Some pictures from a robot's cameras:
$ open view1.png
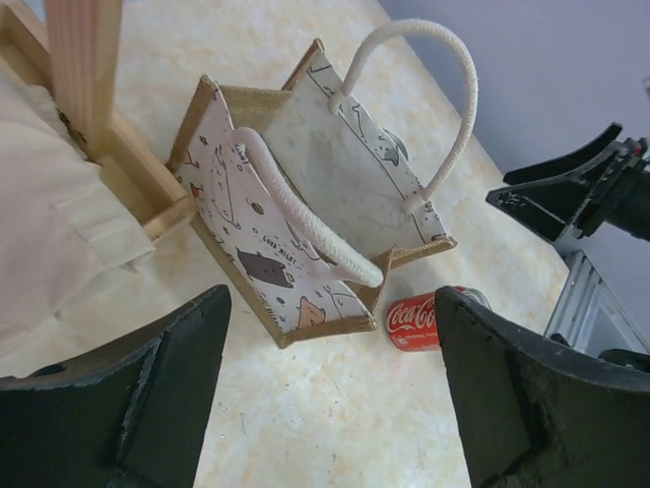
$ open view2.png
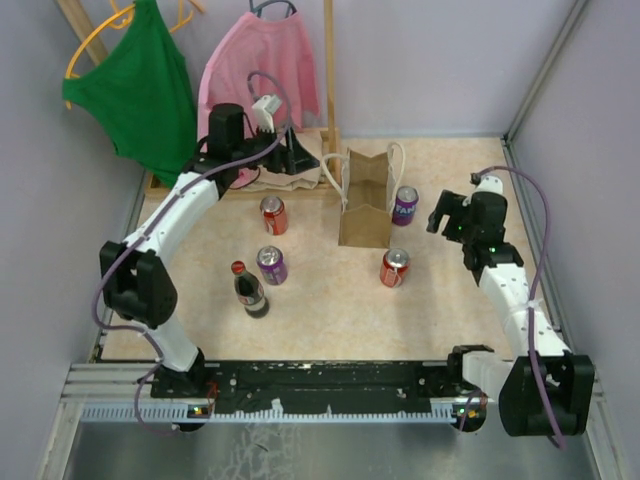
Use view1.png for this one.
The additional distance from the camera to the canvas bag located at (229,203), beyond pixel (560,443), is 255 millimetres.
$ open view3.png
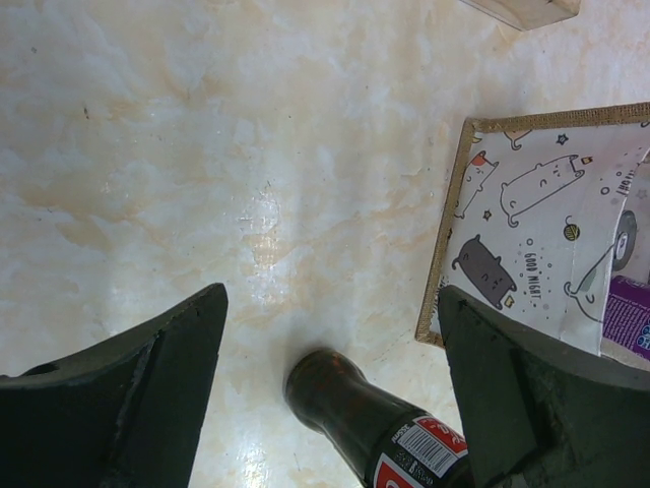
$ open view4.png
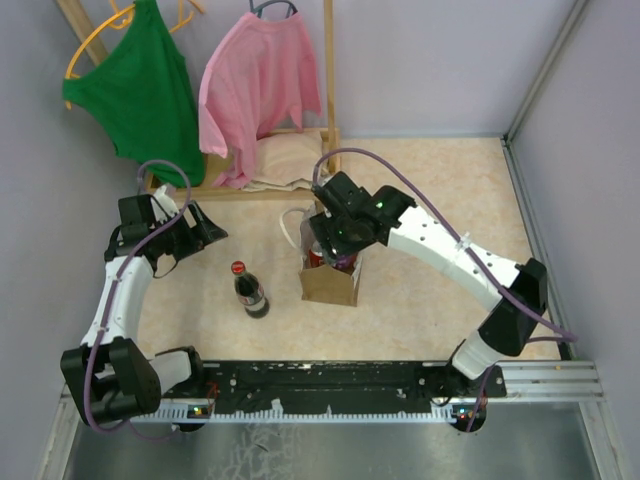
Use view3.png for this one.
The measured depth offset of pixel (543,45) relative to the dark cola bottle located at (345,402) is 162 millimetres.
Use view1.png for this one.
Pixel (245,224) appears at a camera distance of 322 millimetres.
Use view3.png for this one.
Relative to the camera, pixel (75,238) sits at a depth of 219 millimetres.
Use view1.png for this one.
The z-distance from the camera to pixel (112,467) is 73 millimetres.
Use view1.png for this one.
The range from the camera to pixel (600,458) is 60 millimetres.
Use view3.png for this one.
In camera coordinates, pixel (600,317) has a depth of 256 millimetres.
